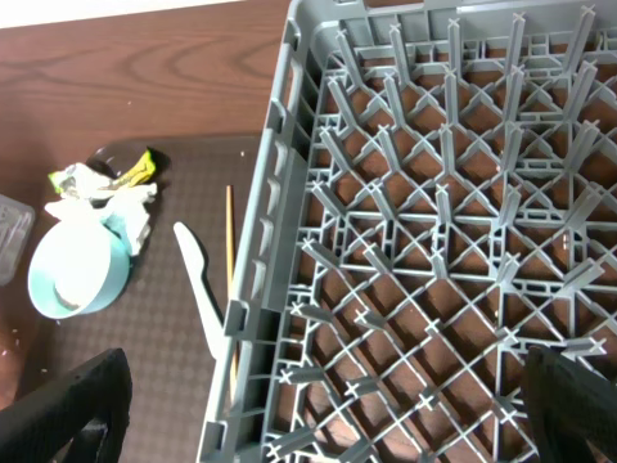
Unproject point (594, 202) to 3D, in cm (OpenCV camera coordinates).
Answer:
(22.1, -2.2, 30.9)

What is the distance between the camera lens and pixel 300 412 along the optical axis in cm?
39.4

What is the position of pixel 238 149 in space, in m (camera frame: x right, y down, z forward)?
(-0.084, -0.100, 0.513)

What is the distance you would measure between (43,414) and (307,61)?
44.7 cm

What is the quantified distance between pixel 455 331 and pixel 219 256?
0.867 feet

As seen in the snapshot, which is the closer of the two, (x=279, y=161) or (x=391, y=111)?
(x=279, y=161)

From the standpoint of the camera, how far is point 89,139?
616mm

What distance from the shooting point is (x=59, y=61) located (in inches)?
27.48

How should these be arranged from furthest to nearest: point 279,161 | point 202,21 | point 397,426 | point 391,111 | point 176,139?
point 202,21, point 176,139, point 391,111, point 279,161, point 397,426

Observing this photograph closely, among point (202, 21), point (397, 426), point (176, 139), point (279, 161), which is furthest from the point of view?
point (202, 21)

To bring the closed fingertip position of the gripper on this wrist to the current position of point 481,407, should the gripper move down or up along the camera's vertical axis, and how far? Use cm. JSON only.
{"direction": "down", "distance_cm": 11.3}

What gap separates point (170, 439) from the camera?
1.430ft

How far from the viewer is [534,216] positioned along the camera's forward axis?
36.8 centimetres

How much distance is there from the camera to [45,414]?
6.7 cm

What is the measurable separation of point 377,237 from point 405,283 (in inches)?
2.12

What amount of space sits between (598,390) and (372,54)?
1.538 ft

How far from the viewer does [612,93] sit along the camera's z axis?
0.366 metres

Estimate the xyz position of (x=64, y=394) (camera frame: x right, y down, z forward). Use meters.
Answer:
(-0.041, 0.027, 0.072)

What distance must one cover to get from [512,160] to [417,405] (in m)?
0.232

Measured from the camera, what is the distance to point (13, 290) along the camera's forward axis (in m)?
0.577

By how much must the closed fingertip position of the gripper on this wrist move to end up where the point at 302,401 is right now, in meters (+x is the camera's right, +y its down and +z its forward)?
(-0.009, 0.128, 0.303)

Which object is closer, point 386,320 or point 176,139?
point 386,320

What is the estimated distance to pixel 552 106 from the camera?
1.264 ft

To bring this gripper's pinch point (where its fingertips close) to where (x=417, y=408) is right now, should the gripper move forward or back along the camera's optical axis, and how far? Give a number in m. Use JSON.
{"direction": "forward", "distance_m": 0.263}

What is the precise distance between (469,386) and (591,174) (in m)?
0.221

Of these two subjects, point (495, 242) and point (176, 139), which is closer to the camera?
point (495, 242)

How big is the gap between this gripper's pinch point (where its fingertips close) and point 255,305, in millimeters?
287
